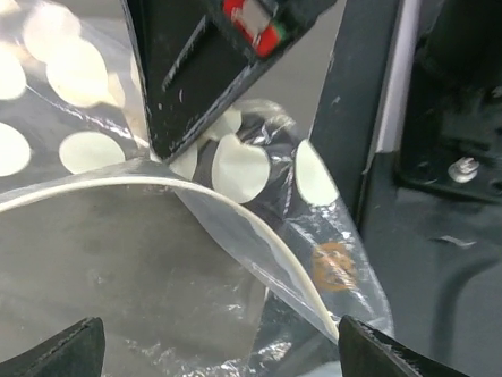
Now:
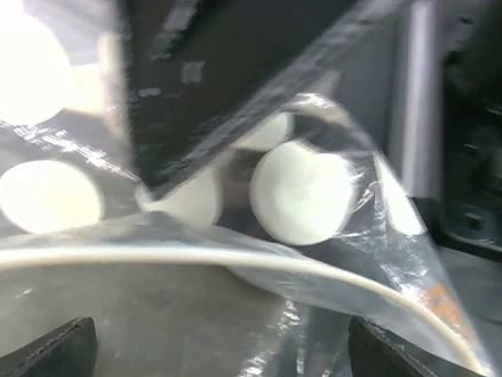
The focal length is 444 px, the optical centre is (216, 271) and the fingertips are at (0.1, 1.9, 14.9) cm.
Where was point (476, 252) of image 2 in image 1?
[426, 190]
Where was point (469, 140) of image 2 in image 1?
[433, 106]
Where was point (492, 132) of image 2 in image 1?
[451, 100]
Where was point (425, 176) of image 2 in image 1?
[394, 135]
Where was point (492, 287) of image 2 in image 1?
[434, 216]
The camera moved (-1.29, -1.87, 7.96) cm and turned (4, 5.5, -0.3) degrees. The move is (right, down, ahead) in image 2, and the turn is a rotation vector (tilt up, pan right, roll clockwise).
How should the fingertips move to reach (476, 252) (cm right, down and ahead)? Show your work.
Same point in image 1: (426, 190)
Lens distortion: small
With the camera's turn undone = (426, 190) rotated by (-4, -5.5, 0.3) degrees = (375, 225)
Disparity in x = 375 - 476 = -101 px
Pixels from centre = 375 - 216 = 159 px
Depth = (focal length · move right - pixels from centre · move ahead) / disparity = (444 · (-1.29) - 159 · 7.96) / (-101) = (-572.76 - 1265.64) / (-101) = -1838.4 / (-101) = 18.2 cm
Right of the camera = (x - centre x) · depth / focal length = (476 - 216) · 18.2 / 444 = 10.7 cm
Down from the camera = (y - centre y) · depth / focal length = (252 - 271) · 18.2 / 444 = -0.8 cm
Offset = (right, down, depth) - fingertips = (10.7, -0.8, 18.2) - (0.1, 1.9, 14.9) = (10.6, -2.7, 3.3) cm
Between the fingers? no
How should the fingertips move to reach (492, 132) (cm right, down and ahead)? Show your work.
Same point in image 1: (451, 100)
Lens distortion: small
With the camera's turn undone = (451, 100) rotated by (-4, -5.5, 0.3) degrees = (395, 142)
Disparity in x = 395 - 492 = -97 px
Pixels from centre = 395 - 216 = 179 px
Depth = (focal length · move right - pixels from centre · move ahead) / disparity = (444 · (-1.29) - 179 · 7.96) / (-97) = (-572.76 - 1424.84) / (-97) = -1997.6 / (-97) = 20.6 cm
Right of the camera ≈ 13.0 cm
Down from the camera ≈ -6.5 cm
Offset = (right, down, depth) - fingertips = (13.0, -6.5, 20.6) - (0.1, 1.9, 14.9) = (12.9, -8.4, 5.7) cm
Between the fingers? no
